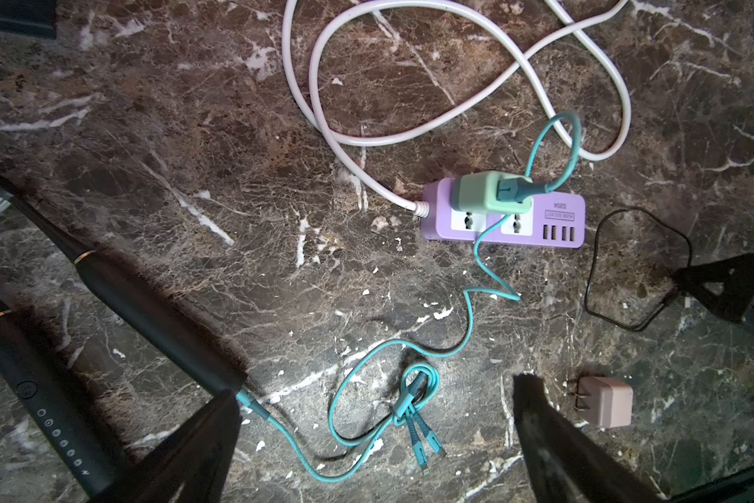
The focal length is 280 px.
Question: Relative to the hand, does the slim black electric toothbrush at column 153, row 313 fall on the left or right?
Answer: left

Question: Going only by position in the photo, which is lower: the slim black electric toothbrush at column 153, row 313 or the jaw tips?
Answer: the jaw tips

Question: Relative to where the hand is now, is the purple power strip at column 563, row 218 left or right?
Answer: right

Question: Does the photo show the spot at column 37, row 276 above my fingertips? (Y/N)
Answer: Y

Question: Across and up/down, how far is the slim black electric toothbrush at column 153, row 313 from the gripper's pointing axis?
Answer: left: 6.1 inches, down: 1.6 inches

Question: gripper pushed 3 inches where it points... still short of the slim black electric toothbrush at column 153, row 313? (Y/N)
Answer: Y

